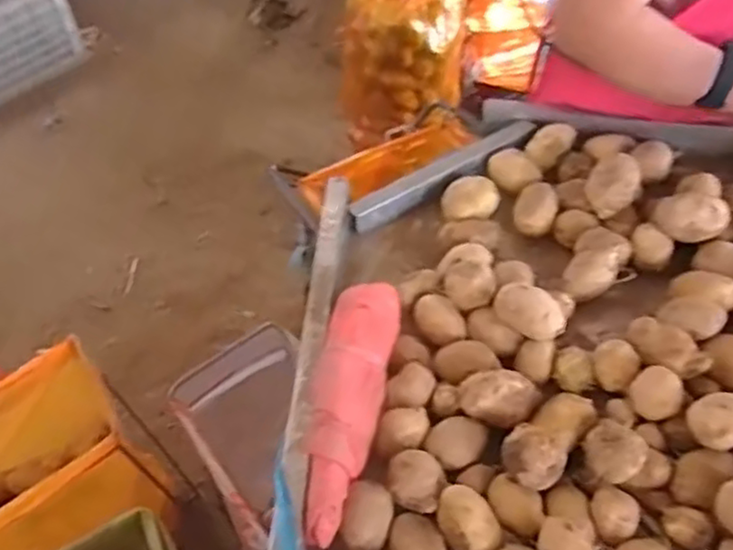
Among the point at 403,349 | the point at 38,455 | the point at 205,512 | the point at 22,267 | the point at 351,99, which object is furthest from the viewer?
the point at 22,267

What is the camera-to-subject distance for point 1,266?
1.933 metres

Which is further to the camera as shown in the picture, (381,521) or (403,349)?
(403,349)

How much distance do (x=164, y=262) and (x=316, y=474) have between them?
141.6 centimetres

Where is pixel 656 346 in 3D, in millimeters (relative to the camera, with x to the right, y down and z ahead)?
(298, 75, 697)

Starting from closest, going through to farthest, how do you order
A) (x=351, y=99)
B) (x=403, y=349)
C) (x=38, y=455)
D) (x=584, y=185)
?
(x=403, y=349) → (x=584, y=185) → (x=38, y=455) → (x=351, y=99)

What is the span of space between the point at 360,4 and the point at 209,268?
81.4 centimetres

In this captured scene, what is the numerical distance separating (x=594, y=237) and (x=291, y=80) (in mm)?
2163

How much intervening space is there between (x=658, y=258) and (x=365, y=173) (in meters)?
0.534

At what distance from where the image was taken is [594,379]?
0.706 meters

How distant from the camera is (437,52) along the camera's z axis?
1.579 meters

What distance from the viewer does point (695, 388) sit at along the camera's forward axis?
72.0cm

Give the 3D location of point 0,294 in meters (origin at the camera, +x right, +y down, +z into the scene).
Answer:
(-1.025, 0.057, 1.880)

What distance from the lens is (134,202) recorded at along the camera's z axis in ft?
6.777

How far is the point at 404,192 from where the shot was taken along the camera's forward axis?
3.001 ft

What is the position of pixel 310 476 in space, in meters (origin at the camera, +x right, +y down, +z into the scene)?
(-0.052, 0.186, 0.609)

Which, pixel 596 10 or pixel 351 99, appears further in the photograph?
pixel 351 99

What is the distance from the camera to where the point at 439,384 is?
0.700m

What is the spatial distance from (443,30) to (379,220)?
2.777ft

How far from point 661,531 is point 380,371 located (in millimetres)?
307

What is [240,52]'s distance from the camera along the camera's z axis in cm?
264.9

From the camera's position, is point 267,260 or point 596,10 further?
point 267,260

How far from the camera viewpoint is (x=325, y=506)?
0.581 meters
